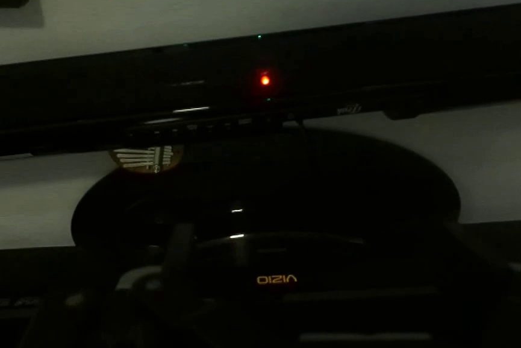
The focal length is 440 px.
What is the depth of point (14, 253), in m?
0.434
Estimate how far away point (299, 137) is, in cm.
40.6
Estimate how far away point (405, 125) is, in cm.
41.4
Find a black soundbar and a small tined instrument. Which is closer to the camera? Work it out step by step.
Black soundbar: at (86, 93), depth: about 32.9 cm
Small tined instrument: at (150, 158), depth: about 40.2 cm
Comparison: 32.9 < 40.2
Answer: black soundbar
